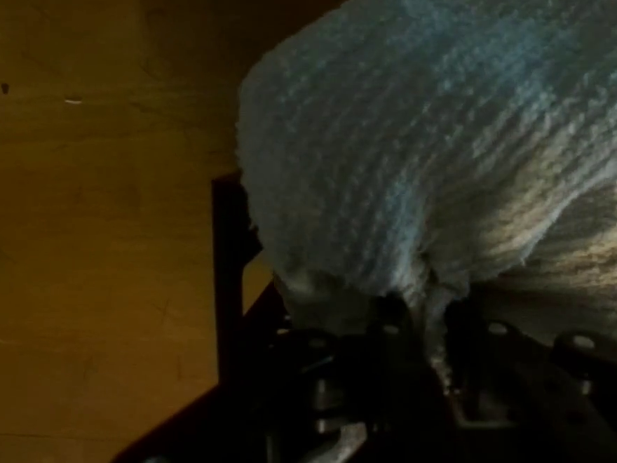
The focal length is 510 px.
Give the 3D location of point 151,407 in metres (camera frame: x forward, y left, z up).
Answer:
(0.332, 0.101, -0.113)

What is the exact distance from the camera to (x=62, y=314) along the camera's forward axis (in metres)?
0.33

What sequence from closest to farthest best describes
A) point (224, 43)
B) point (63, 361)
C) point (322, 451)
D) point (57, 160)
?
1. point (322, 451)
2. point (224, 43)
3. point (57, 160)
4. point (63, 361)

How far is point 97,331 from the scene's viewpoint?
0.33 m

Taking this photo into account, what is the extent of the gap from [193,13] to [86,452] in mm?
287

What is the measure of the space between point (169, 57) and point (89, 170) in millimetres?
82

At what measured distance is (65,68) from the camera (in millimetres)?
296

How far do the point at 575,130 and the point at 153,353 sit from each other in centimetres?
27.4

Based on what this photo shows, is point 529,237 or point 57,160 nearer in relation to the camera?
point 529,237

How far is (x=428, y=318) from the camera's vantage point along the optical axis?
148 mm

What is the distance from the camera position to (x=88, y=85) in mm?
296

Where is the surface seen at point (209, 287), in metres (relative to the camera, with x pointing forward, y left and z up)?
(0.308, 0.059, -0.033)

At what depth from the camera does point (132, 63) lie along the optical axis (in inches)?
11.38

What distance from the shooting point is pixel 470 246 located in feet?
0.47

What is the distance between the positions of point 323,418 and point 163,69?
22.9 cm

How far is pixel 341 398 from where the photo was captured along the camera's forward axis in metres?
0.12

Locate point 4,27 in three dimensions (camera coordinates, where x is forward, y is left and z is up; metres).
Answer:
(0.298, 0.172, 0.116)

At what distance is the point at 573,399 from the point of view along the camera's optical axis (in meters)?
0.09

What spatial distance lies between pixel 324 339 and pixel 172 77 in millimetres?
215

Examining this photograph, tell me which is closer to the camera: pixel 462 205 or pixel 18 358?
pixel 462 205

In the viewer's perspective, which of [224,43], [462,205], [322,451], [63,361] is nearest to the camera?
[322,451]

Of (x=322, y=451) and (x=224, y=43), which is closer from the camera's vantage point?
(x=322, y=451)

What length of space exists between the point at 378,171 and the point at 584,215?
6.0 centimetres
